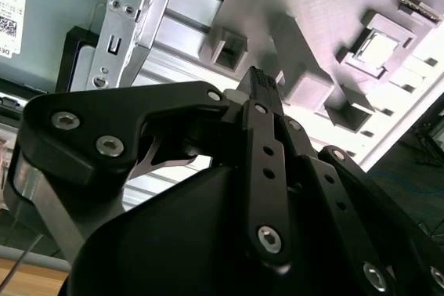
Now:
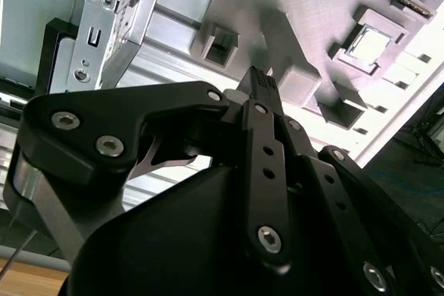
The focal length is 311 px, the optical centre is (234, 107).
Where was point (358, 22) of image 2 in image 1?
[366, 26]
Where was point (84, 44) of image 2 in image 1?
[104, 52]
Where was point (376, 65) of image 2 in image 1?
[383, 69]
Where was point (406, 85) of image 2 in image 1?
[413, 88]
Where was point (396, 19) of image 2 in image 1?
[404, 23]
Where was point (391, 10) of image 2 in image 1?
[399, 15]
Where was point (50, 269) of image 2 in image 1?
[52, 270]
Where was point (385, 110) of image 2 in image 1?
[392, 112]
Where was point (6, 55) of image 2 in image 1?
[26, 62]
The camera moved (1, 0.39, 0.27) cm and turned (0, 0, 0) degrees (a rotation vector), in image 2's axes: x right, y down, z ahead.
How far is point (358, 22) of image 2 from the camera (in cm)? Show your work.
Match in image 1: (366, 26)
Lens distortion: small
With the camera's turn undone = (366, 26) rotated by (0, 0, 0) degrees = (366, 26)
Parallax in x = 366 - 358 = 8 px, too small to triangulate
Depth ≈ 32.1 cm
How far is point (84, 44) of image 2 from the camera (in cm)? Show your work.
Match in image 1: (104, 52)
Lens distortion: small
With the camera's turn undone = (104, 52) rotated by (0, 0, 0) degrees = (104, 52)
Parallax in x = 104 - 84 = 20 px
Pixels from centre = 104 - 234 = -130 px
Depth = (focal length × move right - pixels from centre × move ahead) / parallax = (311 × 1 - (-130) × 0.27) / 20 = (311 - (-35.1)) / 20 = 346.1 / 20 = 17.3 cm
